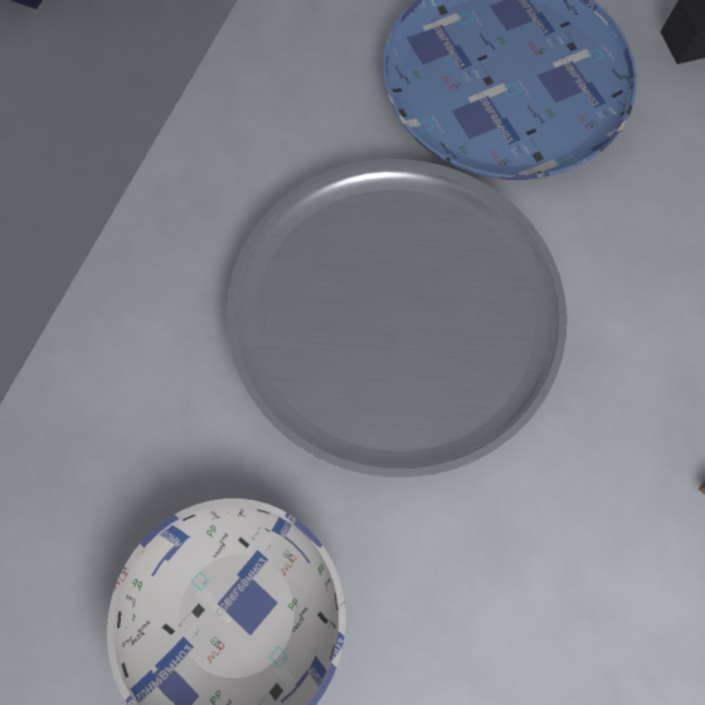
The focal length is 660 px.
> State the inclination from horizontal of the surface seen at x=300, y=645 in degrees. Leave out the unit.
37
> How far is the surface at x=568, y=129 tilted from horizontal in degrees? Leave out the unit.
0
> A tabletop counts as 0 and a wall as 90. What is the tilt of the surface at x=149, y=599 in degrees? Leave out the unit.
45
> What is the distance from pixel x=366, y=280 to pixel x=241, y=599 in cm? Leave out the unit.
17.3
